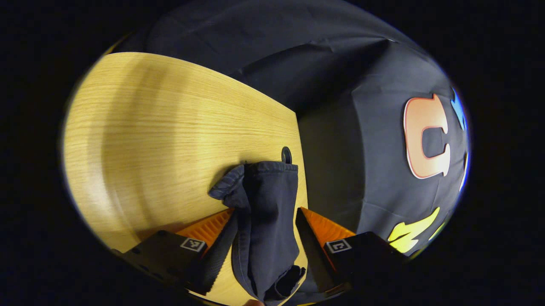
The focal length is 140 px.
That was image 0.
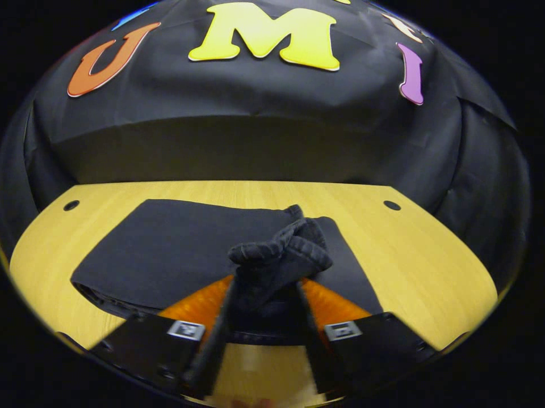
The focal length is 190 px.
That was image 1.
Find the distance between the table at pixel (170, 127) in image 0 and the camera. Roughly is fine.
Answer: 9 cm, roughly.
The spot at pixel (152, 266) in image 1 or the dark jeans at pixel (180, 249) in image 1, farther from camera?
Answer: The more distant is the dark jeans at pixel (180, 249) in image 1.
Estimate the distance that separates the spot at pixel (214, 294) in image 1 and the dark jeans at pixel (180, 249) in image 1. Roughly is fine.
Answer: About 12 cm apart.
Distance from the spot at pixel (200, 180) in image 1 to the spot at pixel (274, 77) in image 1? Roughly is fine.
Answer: About 32 cm, straight-line.
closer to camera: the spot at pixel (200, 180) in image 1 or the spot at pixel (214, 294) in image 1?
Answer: The spot at pixel (214, 294) in image 1 is closest.
